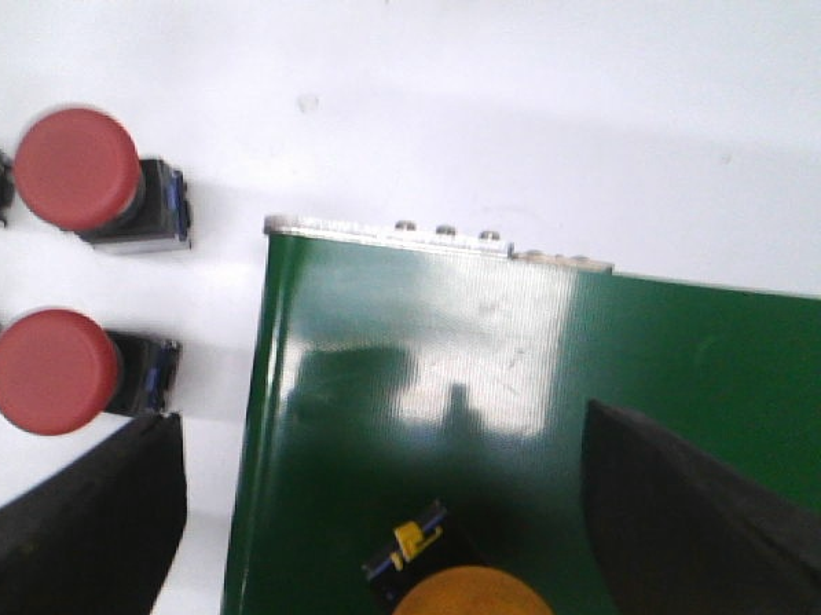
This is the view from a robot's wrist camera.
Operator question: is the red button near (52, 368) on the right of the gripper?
nope
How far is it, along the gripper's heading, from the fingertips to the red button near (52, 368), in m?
0.090 metres
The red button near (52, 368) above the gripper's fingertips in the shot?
yep
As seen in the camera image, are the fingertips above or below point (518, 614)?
above
